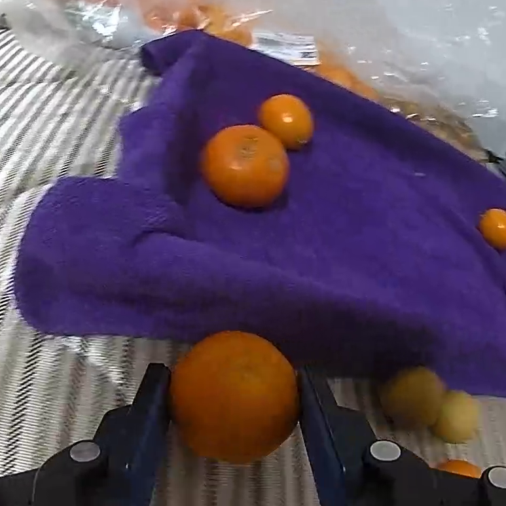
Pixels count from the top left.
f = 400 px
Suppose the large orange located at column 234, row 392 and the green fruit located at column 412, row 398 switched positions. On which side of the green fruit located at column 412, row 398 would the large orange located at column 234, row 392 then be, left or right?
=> right
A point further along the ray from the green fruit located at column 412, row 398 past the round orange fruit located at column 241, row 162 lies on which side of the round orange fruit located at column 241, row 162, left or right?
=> left
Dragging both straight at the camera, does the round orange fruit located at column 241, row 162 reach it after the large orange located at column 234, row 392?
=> yes
